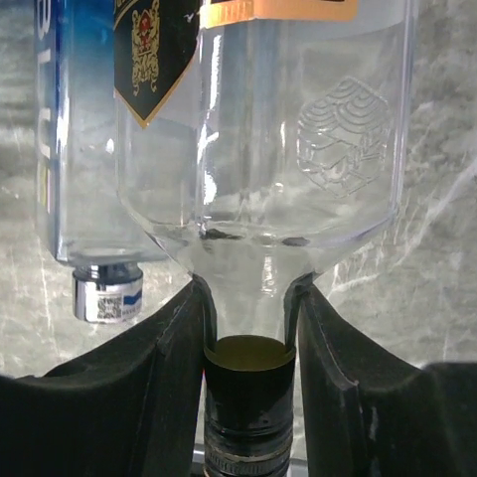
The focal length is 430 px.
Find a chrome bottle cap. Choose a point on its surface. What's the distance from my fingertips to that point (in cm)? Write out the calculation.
Where the fingertips would meet: pixel (252, 290), depth ≈ 14.9 cm
Chrome bottle cap: pixel (107, 283), depth ≈ 20.7 cm
Forward = object depth - fingertip depth = 20.7 - 14.9 = 5.8 cm
Right of the fingertips ≈ -7.2 cm
Down from the fingertips ≈ 0.4 cm
Total distance = sqrt(forward^2 + right^2 + down^2) = sqrt(5.8^2 + (-7.2)^2 + 0.4^2) = 9.3 cm
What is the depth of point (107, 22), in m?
0.167
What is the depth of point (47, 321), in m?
0.313
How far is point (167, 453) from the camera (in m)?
0.087
